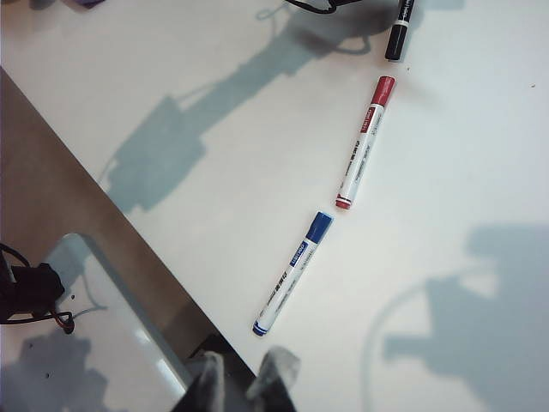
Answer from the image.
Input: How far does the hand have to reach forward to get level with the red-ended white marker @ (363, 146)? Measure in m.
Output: approximately 0.316 m
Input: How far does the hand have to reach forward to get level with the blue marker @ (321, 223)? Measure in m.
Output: approximately 0.273 m
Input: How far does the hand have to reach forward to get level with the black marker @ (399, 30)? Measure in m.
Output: approximately 0.375 m
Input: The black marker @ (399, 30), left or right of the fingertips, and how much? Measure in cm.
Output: 12.4 cm right
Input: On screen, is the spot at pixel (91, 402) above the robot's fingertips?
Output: no
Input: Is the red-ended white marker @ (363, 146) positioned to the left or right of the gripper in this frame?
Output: right
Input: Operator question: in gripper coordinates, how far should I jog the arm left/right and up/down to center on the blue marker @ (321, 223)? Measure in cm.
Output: 4.7 cm right, 14.6 cm down
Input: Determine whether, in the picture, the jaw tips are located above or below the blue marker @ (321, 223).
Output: below
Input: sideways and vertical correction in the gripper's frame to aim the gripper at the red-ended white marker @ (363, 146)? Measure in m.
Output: 0.089 m right, 0.078 m down
